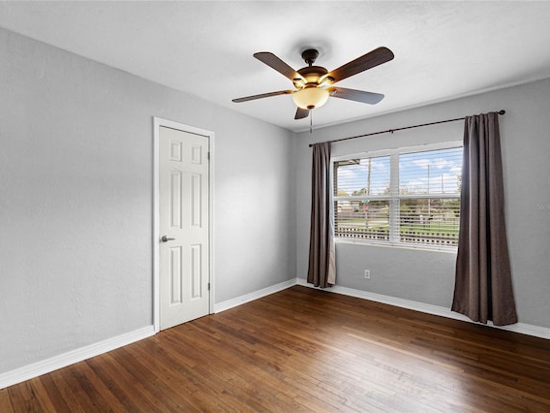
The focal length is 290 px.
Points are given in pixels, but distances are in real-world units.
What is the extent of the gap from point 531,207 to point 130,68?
4119mm

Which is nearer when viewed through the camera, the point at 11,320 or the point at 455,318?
the point at 11,320

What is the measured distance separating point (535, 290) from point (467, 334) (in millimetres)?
795

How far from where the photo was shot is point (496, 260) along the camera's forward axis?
3095 millimetres

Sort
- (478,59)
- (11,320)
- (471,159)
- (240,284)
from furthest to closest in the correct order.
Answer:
(240,284), (471,159), (478,59), (11,320)

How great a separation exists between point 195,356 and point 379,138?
3.43m

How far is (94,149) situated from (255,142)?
7.07ft

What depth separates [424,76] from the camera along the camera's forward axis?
289cm

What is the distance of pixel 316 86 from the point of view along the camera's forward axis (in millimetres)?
2309

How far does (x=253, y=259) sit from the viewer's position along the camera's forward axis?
4130 mm

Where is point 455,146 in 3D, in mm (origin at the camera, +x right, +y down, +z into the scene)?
(2108, -699, 3532)

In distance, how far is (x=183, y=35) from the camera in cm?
215

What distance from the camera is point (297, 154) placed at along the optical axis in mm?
4891

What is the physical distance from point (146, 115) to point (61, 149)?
2.80 feet

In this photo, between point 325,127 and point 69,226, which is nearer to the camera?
point 69,226

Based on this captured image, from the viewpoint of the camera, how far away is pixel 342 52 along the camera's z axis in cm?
245

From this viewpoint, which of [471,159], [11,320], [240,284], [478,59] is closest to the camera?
[11,320]

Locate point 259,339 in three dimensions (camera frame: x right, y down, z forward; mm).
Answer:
(-162, 1299, 2847)

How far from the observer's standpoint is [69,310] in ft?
7.63

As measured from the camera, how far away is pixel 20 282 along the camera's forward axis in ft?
6.86

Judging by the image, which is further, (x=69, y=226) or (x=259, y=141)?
(x=259, y=141)

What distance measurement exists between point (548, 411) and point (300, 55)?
3.02 m

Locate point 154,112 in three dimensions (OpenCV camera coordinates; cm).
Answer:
(-124, -96, 293)
